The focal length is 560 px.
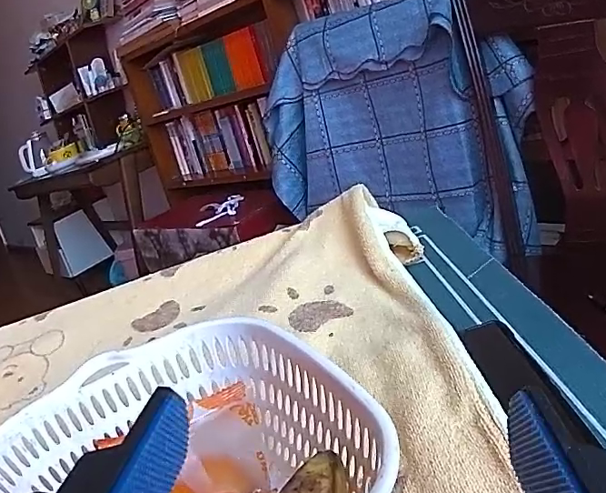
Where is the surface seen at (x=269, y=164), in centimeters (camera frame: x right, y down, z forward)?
(-11.0, -26.6, 180.5)

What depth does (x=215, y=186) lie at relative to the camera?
194.5cm

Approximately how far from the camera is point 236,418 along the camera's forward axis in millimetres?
237

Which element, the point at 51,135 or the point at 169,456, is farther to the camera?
the point at 51,135

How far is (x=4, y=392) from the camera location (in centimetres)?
41.0

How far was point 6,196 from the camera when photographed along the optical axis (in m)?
4.506

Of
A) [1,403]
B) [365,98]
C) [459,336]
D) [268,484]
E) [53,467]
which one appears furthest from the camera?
[365,98]

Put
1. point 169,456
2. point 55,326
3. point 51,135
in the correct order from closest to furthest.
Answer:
point 169,456 < point 55,326 < point 51,135

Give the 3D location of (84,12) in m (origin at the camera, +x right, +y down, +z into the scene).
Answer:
(-1.034, -1.088, 2.321)

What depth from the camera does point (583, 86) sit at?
2.819 feet

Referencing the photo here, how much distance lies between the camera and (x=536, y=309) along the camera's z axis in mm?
339

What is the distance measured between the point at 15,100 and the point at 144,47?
7.636 feet

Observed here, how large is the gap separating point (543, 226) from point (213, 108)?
3.898 feet

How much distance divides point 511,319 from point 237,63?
1562 millimetres

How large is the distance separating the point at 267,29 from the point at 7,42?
2.750 metres

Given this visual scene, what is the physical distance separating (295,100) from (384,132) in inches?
9.73

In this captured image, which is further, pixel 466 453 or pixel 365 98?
pixel 365 98

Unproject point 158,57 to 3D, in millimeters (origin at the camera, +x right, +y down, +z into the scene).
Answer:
(-533, -684, 1917)

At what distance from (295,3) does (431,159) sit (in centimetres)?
65.1

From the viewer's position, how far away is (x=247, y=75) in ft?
5.606

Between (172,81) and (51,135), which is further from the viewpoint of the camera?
(51,135)

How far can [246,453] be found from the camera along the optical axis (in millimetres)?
223

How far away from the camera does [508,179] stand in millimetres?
1030
